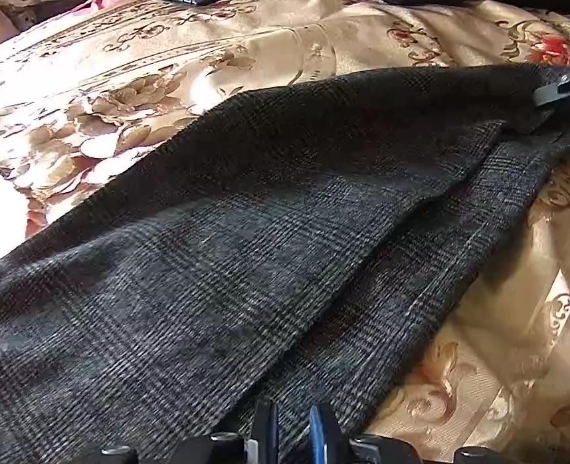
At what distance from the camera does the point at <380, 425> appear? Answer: Roughly 16.2 cm
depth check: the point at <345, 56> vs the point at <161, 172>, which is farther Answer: The point at <345, 56>
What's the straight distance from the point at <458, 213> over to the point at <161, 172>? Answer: Roughly 16.4 cm
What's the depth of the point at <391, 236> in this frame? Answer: Roughly 23.6 cm
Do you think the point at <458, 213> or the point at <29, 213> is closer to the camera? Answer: The point at <458, 213>
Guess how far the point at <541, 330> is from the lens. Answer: Roughly 19.9 cm
